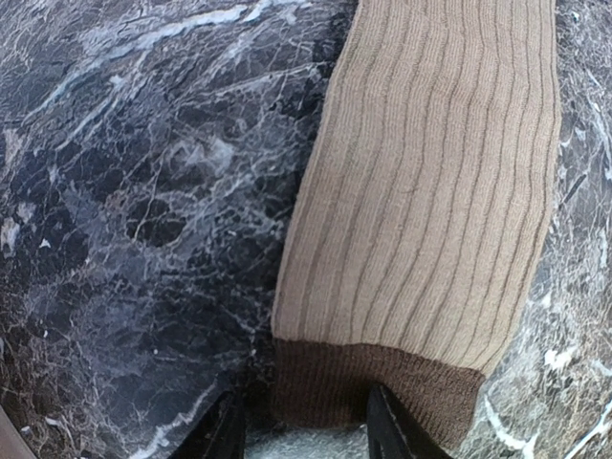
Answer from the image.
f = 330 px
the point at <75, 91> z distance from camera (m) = 0.09
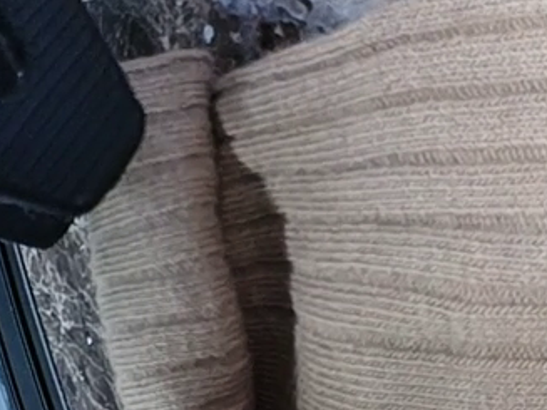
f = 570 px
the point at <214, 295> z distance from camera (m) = 0.07
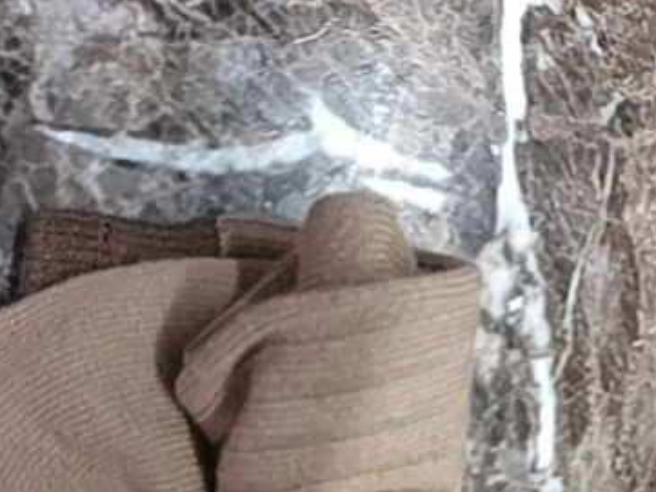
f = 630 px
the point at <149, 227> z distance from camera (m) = 0.09
